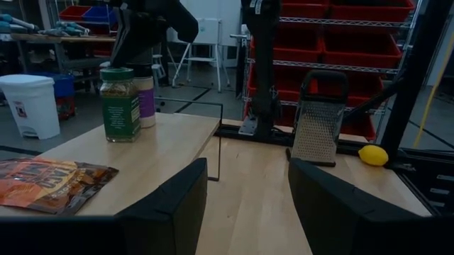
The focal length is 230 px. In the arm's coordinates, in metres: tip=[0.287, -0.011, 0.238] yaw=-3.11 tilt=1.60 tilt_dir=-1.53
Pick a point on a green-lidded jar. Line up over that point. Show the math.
Green-lidded jar: at (118, 91)
Where the gripper would land: below the picture
Gap right in the picture ≈ -0.170 m
Gap up in the picture ≈ 0.231 m
Picture right, in the arm's axes = (cos(yaw), sin(yaw)) = (cos(-3.11), sin(-3.11)) = (-1.000, -0.032)
Picture up, in the arm's axes = (-sin(yaw), cos(yaw)) = (0.032, -1.000)
Move = gap right × picture right + gap up × picture up = -0.170 × (-1.000, -0.032) + 0.231 × (0.032, -1.000) = (0.177, -0.226) m
Goal = tip + move = (0.287, -0.011) + (0.177, -0.226) = (0.464, -0.237) m
Distance to move = √(0.177² + (-0.226)²) = 0.287 m
Lined up to begin with (within 0.02 m)? 0.287 ≥ 0.02, so no
